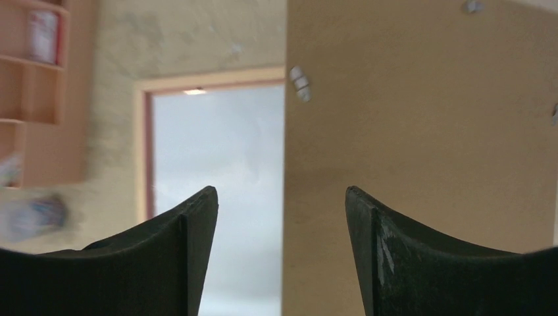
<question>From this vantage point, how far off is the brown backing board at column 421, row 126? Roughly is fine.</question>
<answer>8 inches</answer>
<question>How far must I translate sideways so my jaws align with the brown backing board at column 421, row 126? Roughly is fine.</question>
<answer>4 inches right</answer>
